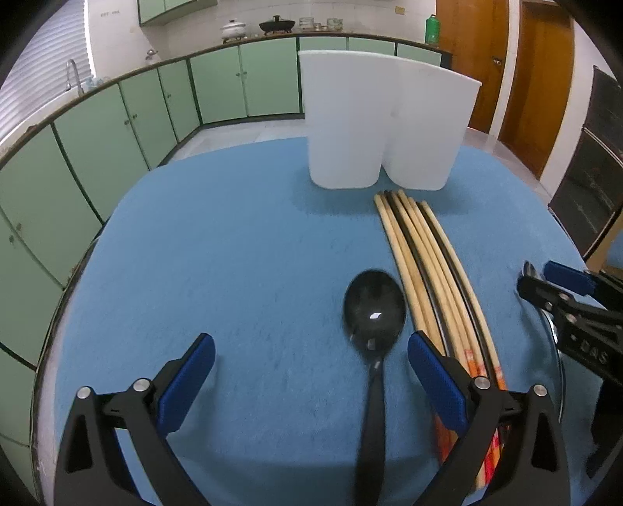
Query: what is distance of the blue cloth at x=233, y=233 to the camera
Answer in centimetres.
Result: Around 18.4 centimetres.
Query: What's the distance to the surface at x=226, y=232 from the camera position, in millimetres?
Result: Around 184 millimetres.
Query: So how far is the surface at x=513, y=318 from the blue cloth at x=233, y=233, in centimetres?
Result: Around 23.0 centimetres.
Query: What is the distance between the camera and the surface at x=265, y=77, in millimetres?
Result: Around 1416 millimetres.
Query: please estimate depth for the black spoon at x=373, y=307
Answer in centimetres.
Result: Around 11.9 centimetres.
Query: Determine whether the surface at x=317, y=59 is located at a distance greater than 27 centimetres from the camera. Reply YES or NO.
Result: NO.
